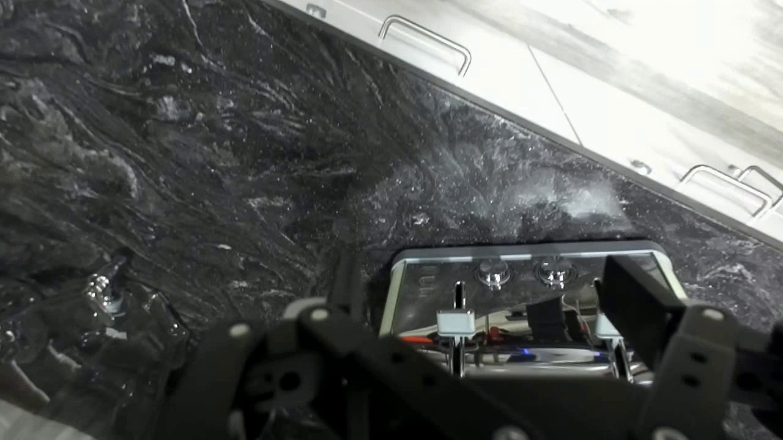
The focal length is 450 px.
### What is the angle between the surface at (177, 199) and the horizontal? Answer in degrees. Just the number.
0

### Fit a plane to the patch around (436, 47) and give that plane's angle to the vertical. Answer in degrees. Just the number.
89

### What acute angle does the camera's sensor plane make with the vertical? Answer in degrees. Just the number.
61

